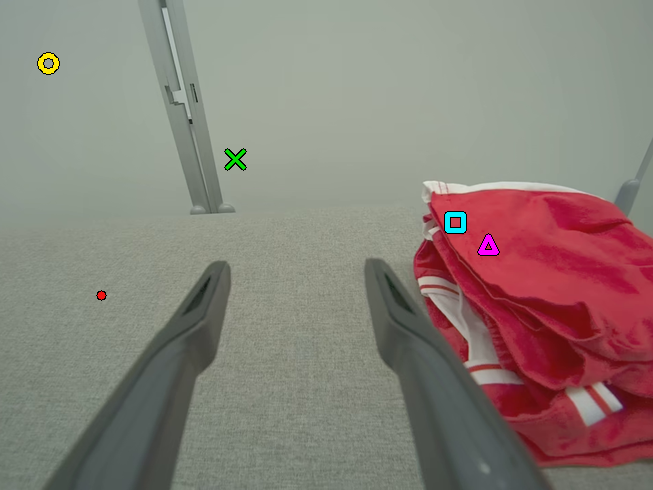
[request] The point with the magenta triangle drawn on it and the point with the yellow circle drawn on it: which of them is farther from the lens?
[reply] The point with the yellow circle drawn on it is more distant.
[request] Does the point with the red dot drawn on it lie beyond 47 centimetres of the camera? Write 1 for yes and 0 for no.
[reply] 0
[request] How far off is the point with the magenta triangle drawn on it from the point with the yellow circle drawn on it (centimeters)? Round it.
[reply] About 82 centimetres.
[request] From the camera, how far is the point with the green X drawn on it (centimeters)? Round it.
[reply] The point with the green X drawn on it sits about 72 centimetres away.
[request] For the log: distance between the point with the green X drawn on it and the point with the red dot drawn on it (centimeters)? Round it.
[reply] The distance is about 49 centimetres.
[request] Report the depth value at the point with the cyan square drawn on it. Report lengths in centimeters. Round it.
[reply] It's about 24 centimetres away.
